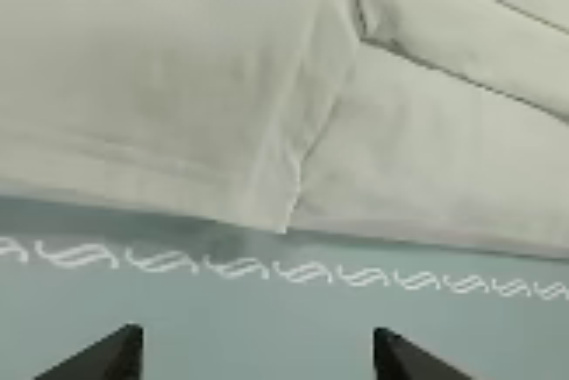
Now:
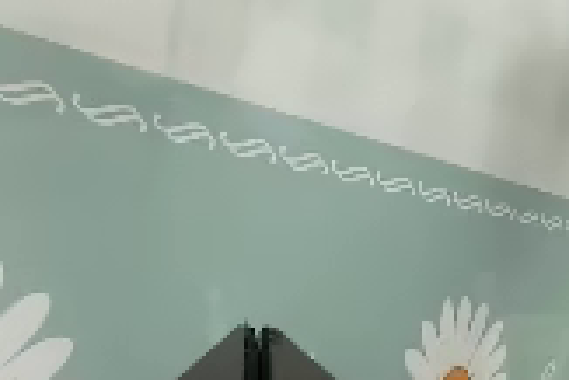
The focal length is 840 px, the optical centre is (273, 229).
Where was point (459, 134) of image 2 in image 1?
[534, 224]
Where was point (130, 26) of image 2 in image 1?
[175, 178]
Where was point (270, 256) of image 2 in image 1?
[337, 373]
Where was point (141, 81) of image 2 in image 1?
[190, 228]
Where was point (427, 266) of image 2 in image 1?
[513, 362]
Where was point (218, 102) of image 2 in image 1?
[269, 235]
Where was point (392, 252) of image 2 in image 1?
[471, 353]
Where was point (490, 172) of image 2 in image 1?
out of view
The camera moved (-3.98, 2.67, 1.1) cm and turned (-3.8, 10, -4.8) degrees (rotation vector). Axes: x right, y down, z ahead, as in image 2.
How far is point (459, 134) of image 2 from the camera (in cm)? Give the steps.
In image 1: (534, 224)
Lens distortion: small
With the camera's turn undone = (534, 224) rotated by (3.8, -10, 4.8) degrees = (382, 184)
Disparity in x = 382 − 459 = -77 px
Pixels from centre = 382 − 273 = 109 px
Depth = (focal length × move right − pixels from centre × move ahead) ÷ disparity = (840 × (-3.98) − 109 × 1.1) ÷ (-77) = (-3343.2 − 119.9) ÷ (-77) = -3463.1 ÷ (-77) = 45.0 cm
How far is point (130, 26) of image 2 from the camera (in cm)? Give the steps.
In image 1: (175, 178)
Lens distortion: small
With the camera's turn undone = (175, 178) rotated by (3.8, -10, 4.8) degrees = (28, 104)
Disparity in x = 28 − 130 = -102 px
Pixels from centre = 28 − 273 = -245 px
Depth = (focal length × move right − pixels from centre × move ahead) ÷ disparity = (840 × (-3.98) − (-245) × 1.1) ÷ (-102) = (-3343.2 − (-269.5)) ÷ (-102) = -3073.7 ÷ (-102) = 30.1 cm
